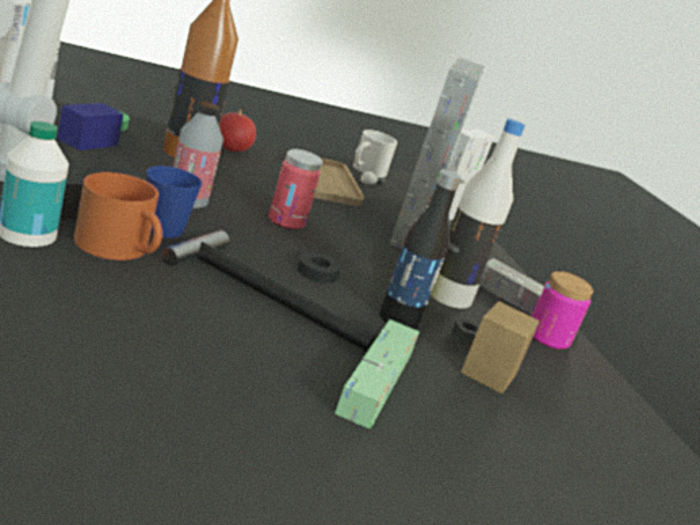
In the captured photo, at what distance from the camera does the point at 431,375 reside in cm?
100.0

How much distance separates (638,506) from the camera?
0.865m

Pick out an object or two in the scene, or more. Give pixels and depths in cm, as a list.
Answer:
- box [377,375]: 89.0 cm
- jar [561,310]: 114.2 cm
- bottle [478,222]: 114.6 cm

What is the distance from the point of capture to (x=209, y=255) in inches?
42.78

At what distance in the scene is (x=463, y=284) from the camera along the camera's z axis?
119.0 centimetres

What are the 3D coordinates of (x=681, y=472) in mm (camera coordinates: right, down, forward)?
(426, 271, 954)

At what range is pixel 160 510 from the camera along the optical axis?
26.78 inches

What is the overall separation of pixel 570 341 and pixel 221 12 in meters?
0.808

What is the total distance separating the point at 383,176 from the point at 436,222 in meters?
0.688

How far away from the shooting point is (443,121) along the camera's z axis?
4.127 feet

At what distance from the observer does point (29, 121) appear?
1112mm

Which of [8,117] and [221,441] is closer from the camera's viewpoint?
[221,441]

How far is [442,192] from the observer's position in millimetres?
1020

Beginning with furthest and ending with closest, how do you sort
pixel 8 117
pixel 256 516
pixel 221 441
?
pixel 8 117, pixel 221 441, pixel 256 516

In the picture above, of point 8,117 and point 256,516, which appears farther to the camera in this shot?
point 8,117

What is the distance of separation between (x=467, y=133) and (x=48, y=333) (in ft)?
2.948

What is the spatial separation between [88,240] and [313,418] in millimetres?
400

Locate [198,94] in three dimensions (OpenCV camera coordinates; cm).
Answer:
(-26.4, -29.7, 138.3)
